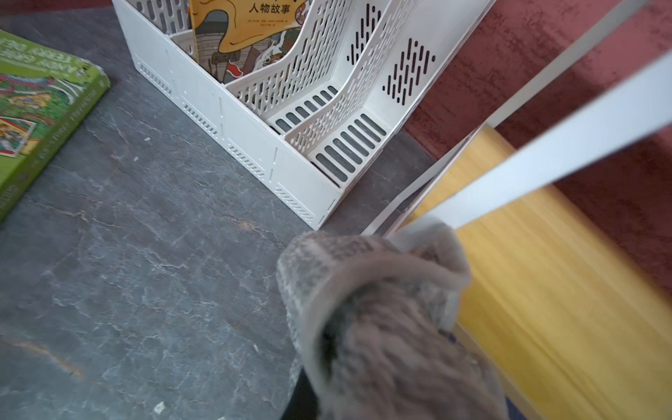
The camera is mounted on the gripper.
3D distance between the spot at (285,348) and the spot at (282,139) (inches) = 7.7
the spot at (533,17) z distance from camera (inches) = 12.2
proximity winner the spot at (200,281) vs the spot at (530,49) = spot at (200,281)
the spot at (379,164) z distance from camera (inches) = 15.9
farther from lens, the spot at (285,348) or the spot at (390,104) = spot at (390,104)
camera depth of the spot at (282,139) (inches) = 9.4
